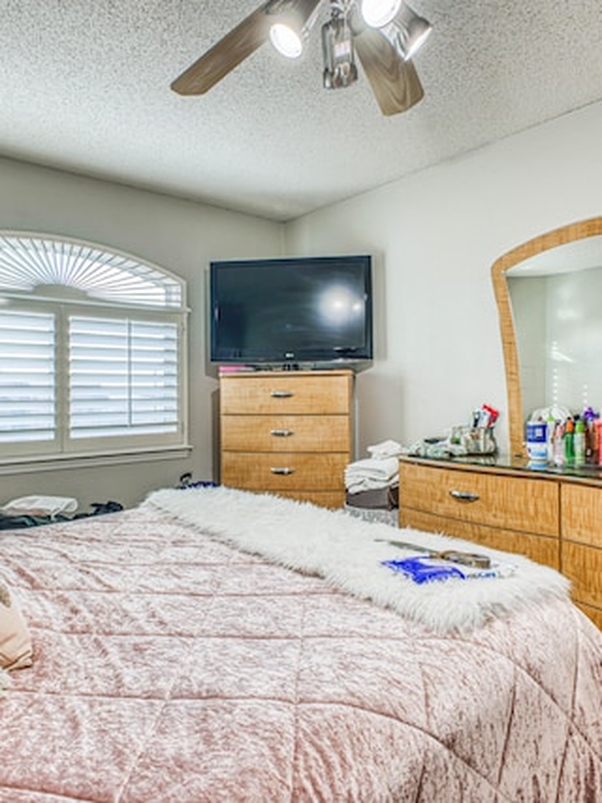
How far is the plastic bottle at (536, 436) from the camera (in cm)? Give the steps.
Opposite edges: (537, 410), (536, 462)
Actual size: about 24.8 cm
Apparent size = sqrt((537 - 536)^2 + (462 - 410)^2) = 52 px
Focal length: about 540 px
Distance from the camera = focal length * actual size / apparent size = 540 * 24.8 / 52 = 257.5 cm
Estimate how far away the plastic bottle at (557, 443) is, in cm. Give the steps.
Opposite edges: (557, 421), (556, 465)
Actual size: about 20.3 cm
Apparent size = sqrt((557 - 556)^2 + (465 - 421)^2) = 44 px
Distance from the camera = focal length * actual size / apparent size = 540 * 20.3 / 44 = 249.1 cm
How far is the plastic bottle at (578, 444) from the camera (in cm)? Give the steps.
Opposite edges: (579, 414), (579, 467)
Actual size: about 23.6 cm
Apparent size = 467 - 414 = 53 px
Distance from the camera = focal length * actual size / apparent size = 540 * 23.6 / 53 = 240.5 cm
